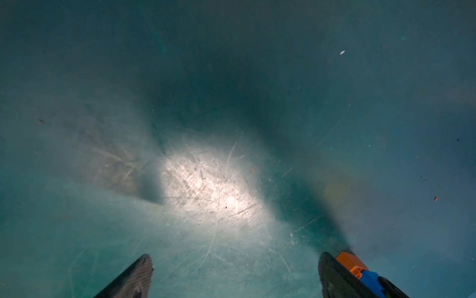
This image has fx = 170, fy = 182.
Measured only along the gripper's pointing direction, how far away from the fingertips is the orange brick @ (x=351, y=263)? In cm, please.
Roughly 5.4cm ahead of the tips.
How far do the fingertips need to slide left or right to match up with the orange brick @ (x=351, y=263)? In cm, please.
Estimate: 13.1cm right.
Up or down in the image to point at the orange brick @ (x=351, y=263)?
Down, in its own frame.
